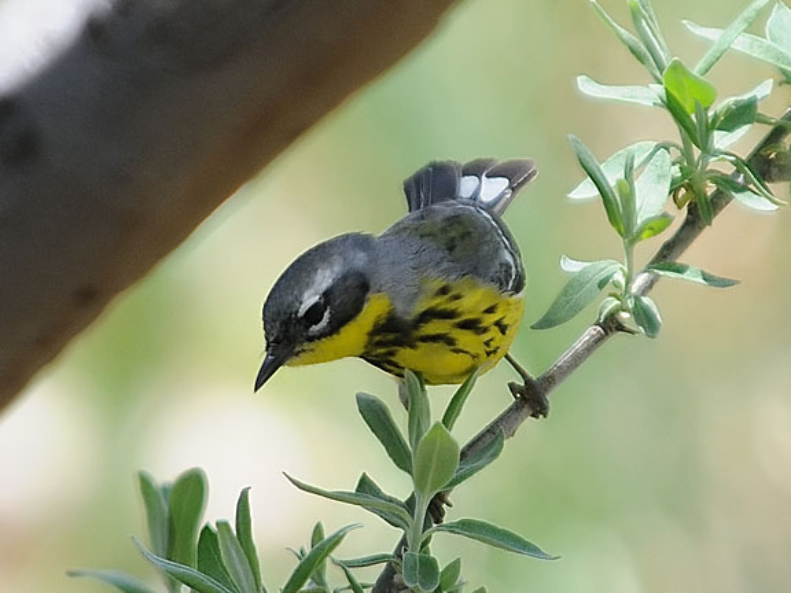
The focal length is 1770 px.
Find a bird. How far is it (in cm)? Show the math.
Location: (411, 282)
Edge pixels: (257, 375), (534, 175)
Size in pixels = sqrt((534 - 257)^2 + (375 - 175)^2) = 342 px
Real size: about 8.4 cm
Distance = focal length * real size / size in pixels = 1770 * 8.4 / 342 = 43.5 cm
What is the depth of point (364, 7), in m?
0.247
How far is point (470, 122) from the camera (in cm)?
57.9
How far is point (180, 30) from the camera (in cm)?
25.0
